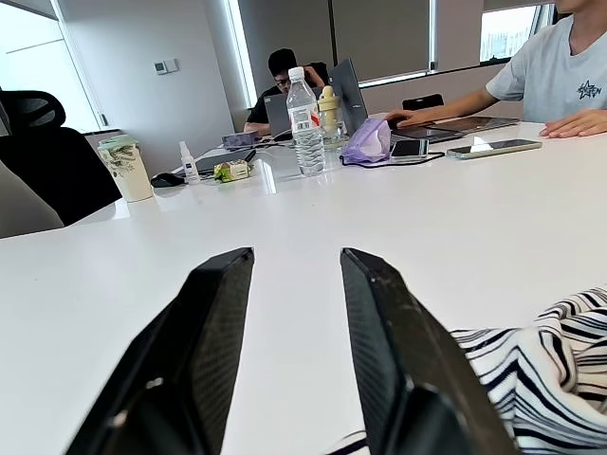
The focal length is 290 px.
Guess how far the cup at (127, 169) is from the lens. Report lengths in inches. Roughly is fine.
~29 inches

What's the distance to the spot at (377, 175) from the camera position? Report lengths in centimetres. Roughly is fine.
~60 centimetres

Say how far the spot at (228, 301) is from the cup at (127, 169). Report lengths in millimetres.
~812 millimetres

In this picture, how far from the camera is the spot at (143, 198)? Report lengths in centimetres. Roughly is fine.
~77 centimetres

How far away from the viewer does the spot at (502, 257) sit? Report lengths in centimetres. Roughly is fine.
~26 centimetres

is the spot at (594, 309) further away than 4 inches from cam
yes

